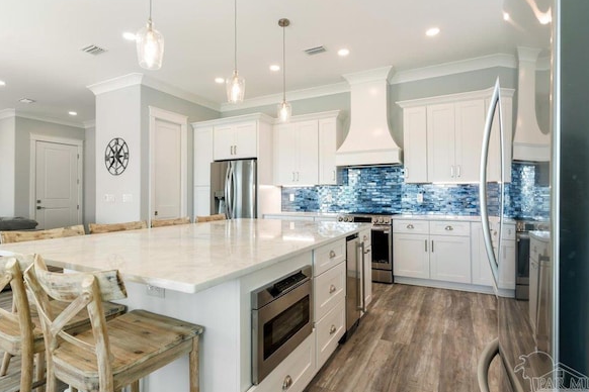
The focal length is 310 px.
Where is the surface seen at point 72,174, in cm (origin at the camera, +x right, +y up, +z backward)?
(-516, 51, -706)

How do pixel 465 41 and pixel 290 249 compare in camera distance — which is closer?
pixel 290 249

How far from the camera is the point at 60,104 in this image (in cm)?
580

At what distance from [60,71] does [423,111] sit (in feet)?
16.6

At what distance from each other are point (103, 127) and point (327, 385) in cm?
486

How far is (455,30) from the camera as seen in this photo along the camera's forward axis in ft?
11.1

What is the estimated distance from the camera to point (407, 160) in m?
4.37

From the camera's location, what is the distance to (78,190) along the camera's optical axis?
7173 millimetres

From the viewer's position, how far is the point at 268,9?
2.92 meters

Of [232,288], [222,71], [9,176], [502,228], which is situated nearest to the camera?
[502,228]

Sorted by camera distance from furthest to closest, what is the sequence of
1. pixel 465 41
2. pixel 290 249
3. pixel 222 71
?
pixel 222 71, pixel 465 41, pixel 290 249

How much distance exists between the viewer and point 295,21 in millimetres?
3129

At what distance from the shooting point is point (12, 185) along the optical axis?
5982 mm

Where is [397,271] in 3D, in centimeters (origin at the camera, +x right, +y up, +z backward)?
(137, -101, -418)

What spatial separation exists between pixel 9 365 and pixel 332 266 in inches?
93.6

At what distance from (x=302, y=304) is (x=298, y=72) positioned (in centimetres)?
363

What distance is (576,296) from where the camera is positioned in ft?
1.66

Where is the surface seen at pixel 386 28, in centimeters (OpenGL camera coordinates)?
(97, 178, -330)

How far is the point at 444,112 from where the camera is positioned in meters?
4.12

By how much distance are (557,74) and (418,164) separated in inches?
157

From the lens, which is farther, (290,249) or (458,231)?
(458,231)

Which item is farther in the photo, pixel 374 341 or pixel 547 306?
pixel 374 341

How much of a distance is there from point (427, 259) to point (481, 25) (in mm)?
2697
